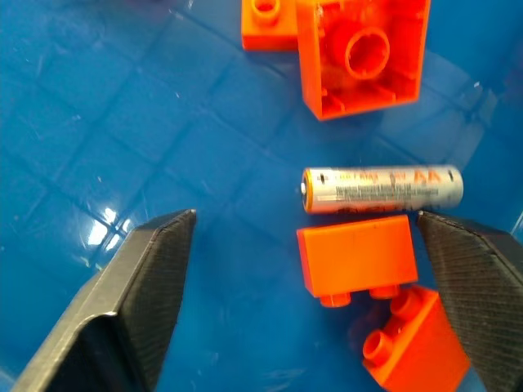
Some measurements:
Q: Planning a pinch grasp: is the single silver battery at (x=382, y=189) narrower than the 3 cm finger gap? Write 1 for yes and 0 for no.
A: 1
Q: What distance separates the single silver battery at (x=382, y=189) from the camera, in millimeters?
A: roughly 104 mm
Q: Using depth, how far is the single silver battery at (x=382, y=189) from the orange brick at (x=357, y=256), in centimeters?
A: roughly 2.3 cm
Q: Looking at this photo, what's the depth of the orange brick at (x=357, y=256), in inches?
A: roughly 3.9 in
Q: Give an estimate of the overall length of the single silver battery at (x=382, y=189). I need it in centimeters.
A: roughly 5.3 cm
